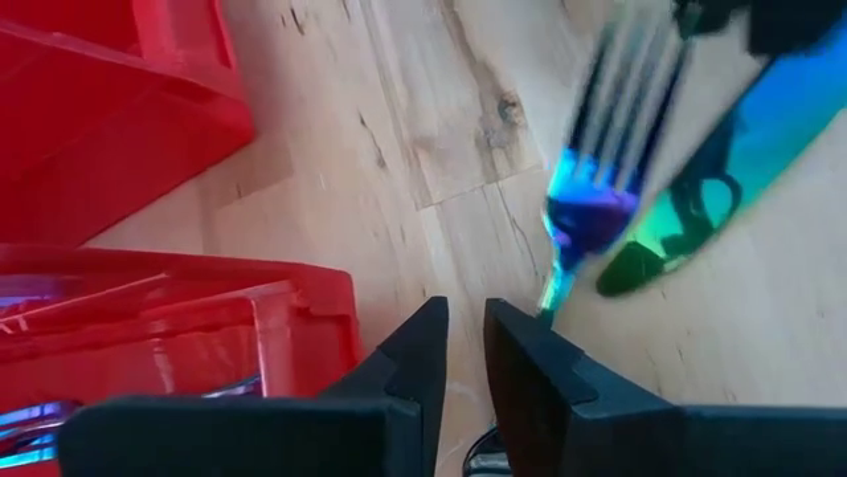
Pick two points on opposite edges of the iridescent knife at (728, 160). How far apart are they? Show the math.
Real size: about 2.0 cm
Endpoints: (705, 139), (762, 191)
Size in the image = sqrt((762 - 705)^2 + (191 - 139)^2) = 77 px
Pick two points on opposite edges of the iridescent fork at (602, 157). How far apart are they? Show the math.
Real size: about 2.4 cm
Endpoints: (566, 146), (645, 172)
Size in the image = sqrt((645 - 566)^2 + (172 - 146)^2) = 83 px
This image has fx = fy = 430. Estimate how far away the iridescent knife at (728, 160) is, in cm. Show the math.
Distance from the camera = focal length * real size / size in the image = 430 * 2.0 / 77 = 11.2 cm
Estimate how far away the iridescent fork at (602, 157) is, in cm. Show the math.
Distance from the camera = focal length * real size / size in the image = 430 * 2.4 / 83 = 12.4 cm
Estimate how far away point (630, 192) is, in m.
0.125
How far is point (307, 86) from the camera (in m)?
0.174
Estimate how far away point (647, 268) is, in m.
0.121
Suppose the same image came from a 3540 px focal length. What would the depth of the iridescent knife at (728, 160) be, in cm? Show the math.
Distance from the camera = focal length * real size / size in the image = 3540 * 2.0 / 77 = 91.9 cm
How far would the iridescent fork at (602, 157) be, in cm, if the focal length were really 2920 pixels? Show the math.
Distance from the camera = focal length * real size / size in the image = 2920 * 2.4 / 83 = 84.4 cm
